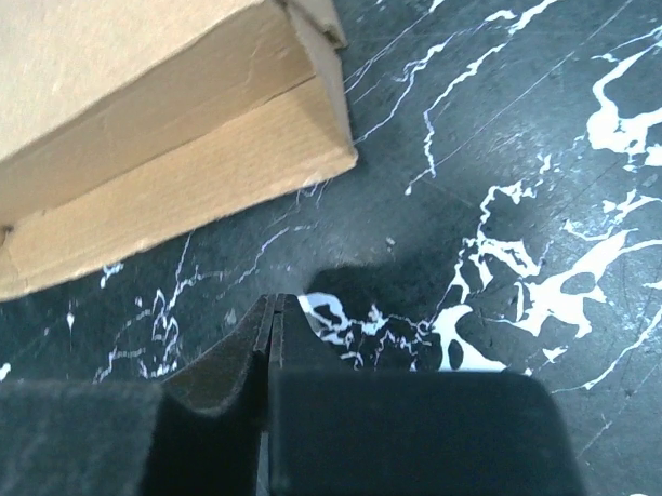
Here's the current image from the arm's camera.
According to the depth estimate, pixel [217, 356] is 0.091m from the camera.
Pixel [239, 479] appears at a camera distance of 0.060m.
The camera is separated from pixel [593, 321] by 0.144m.
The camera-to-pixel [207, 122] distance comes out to 0.163m.
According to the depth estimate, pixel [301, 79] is 0.153m from the camera.
